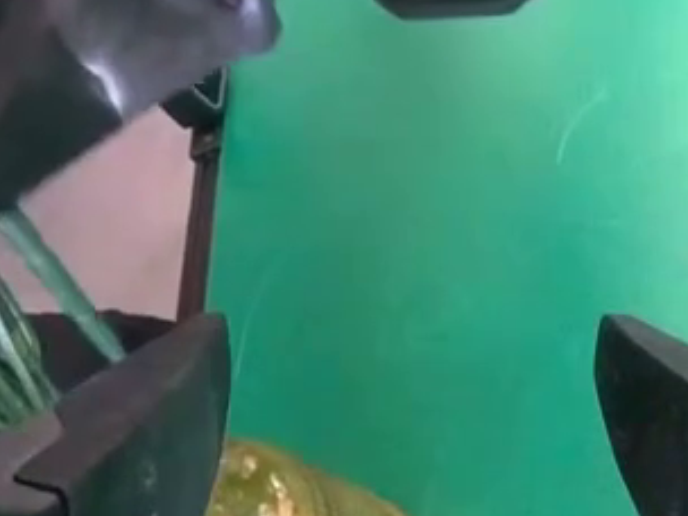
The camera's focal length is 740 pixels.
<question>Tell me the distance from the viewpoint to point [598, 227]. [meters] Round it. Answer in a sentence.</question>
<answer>Seen from the camera, point [598, 227] lies at a depth of 0.31 m.</answer>
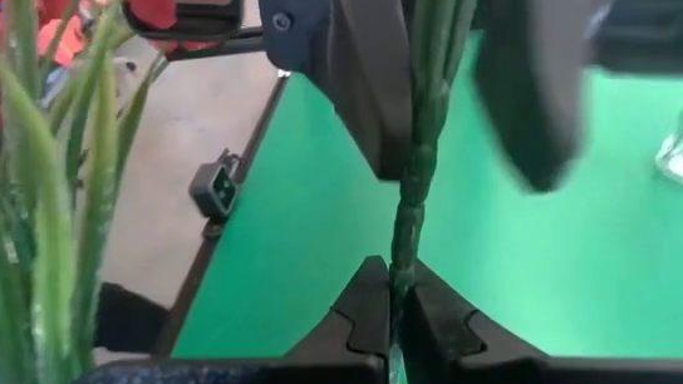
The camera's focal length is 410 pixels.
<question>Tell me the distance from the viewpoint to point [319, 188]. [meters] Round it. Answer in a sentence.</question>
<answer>Seen from the camera, point [319, 188] lies at a depth of 0.48 m.</answer>
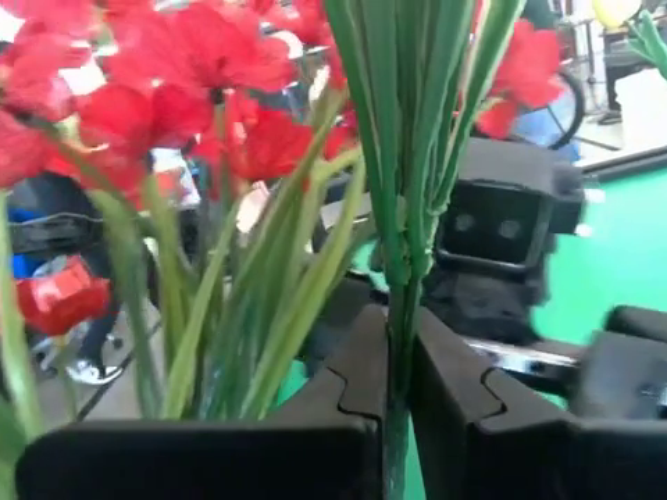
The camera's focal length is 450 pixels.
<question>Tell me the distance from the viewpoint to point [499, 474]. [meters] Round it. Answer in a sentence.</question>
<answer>Seen from the camera, point [499, 474] lies at a depth of 0.06 m.</answer>
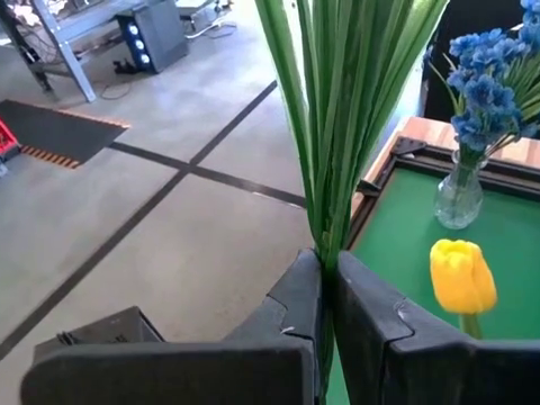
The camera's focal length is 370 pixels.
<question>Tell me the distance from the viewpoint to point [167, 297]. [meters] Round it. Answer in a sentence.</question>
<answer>Seen from the camera, point [167, 297] lies at a depth of 1.59 m.</answer>
